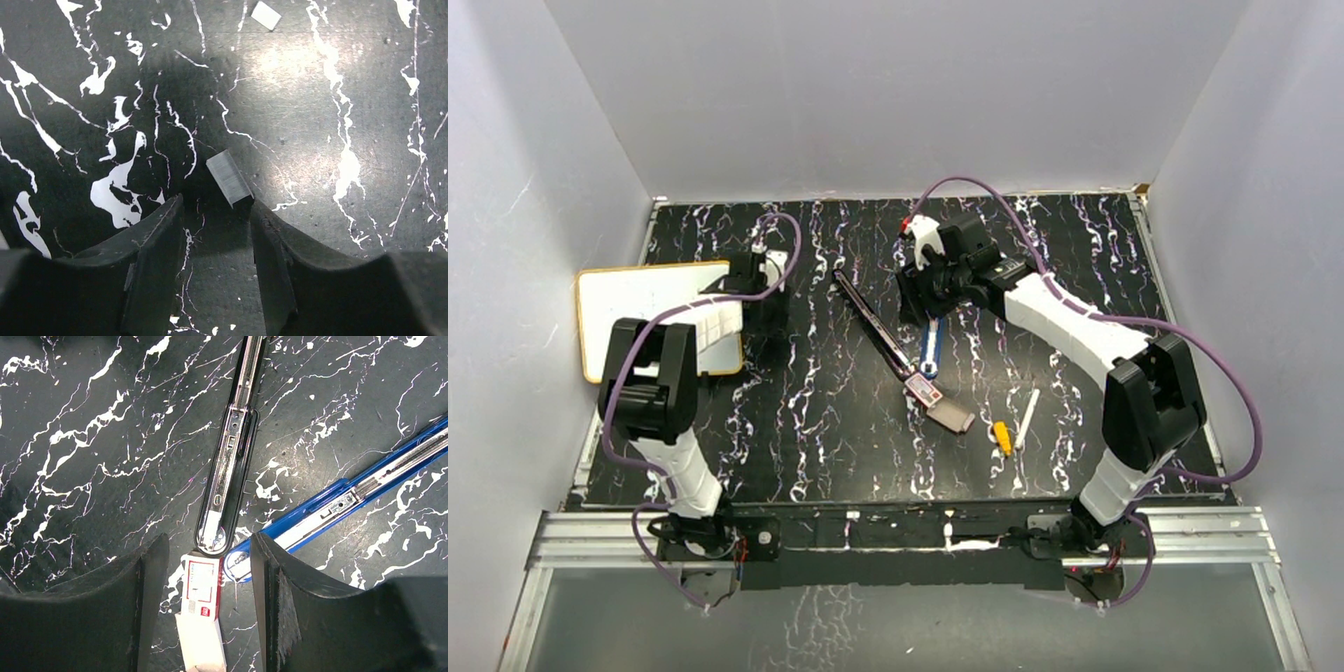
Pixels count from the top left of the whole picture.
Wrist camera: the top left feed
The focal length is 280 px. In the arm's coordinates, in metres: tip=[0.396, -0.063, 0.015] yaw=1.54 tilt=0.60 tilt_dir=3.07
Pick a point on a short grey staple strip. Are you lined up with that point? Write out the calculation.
Short grey staple strip: pixel (230, 178)
Where the gripper would land if lowered vertically: (215, 203)
Error right in the image: about 0.009 m
Error up in the image: about 0.013 m
Image right, in the arm's axes = (cos(yaw), sin(yaw)) = (cos(1.54), sin(1.54)) = (0.031, 1.000)
Image up, in the arm's axes = (-sin(yaw), cos(yaw)) = (-1.000, 0.031)
Move = error right * image right + error up * image up = 0.009 * (0.031, 1.000) + 0.013 * (-1.000, 0.031) = (-0.013, 0.009) m
Target = tip + move = (0.396, -0.063) + (-0.013, 0.009) = (0.383, -0.054) m
Distance to move = sqrt((-0.013)^2 + 0.009^2) = 0.016 m
Lined up (within 0.02 m)? 0.016 < 0.02, so yes
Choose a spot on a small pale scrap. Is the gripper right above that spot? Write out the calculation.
Small pale scrap: pixel (266, 15)
Where the gripper would land if lowered vertically: (215, 203)
Error right in the image: about 0.024 m
Error up in the image: about 0.093 m
Image right, in the arm's axes = (cos(yaw), sin(yaw)) = (cos(1.54), sin(1.54)) = (0.031, 1.000)
Image up, in the arm's axes = (-sin(yaw), cos(yaw)) = (-1.000, 0.031)
Move = error right * image right + error up * image up = 0.024 * (0.031, 1.000) + 0.093 * (-1.000, 0.031) = (-0.092, 0.027) m
Target = tip + move = (0.396, -0.063) + (-0.092, 0.027) = (0.304, -0.036) m
Distance to move = sqrt((-0.092)^2 + 0.027^2) = 0.096 m
Lined up (within 0.02 m)? 0.096 >= 0.02, so no
